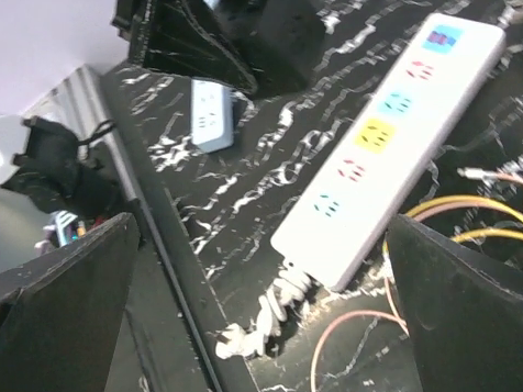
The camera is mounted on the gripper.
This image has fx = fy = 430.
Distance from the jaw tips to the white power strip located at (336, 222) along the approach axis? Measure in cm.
about 13.6 centimeters
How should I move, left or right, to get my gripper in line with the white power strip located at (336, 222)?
right
